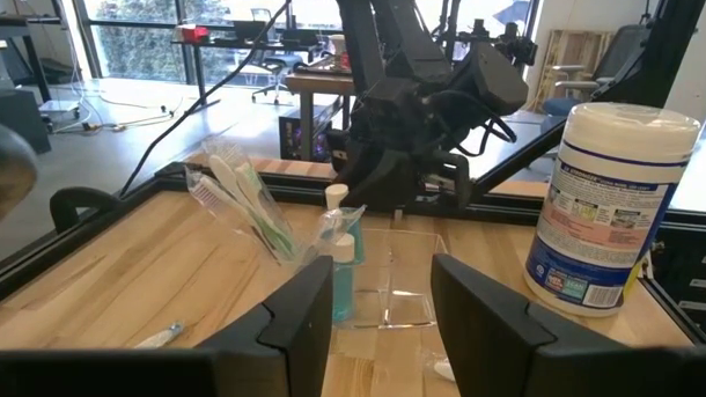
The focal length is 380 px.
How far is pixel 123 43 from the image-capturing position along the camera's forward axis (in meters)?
4.606

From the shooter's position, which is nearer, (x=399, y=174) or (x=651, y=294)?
(x=399, y=174)

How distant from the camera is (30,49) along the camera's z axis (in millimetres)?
3459

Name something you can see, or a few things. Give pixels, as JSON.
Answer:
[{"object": "clear plastic cup", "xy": [387, 291]}]

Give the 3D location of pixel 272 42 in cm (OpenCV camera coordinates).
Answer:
(-88.2, -171.1, 409.3)

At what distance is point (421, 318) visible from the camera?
0.396 meters

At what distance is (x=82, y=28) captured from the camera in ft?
14.709

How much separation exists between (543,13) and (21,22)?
5.022 metres

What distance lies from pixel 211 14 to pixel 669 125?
4898 millimetres

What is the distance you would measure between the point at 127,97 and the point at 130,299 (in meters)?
4.900

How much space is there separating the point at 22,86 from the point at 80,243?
4308mm

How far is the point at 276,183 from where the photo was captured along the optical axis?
2.208 feet

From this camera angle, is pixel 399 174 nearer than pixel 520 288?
Yes

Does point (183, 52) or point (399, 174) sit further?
point (183, 52)

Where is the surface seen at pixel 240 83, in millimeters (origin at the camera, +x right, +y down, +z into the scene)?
(-1441, -1461, 4770)

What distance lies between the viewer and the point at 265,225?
0.337 m

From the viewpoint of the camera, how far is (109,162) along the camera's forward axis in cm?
293.0

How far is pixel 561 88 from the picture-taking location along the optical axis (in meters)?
2.751
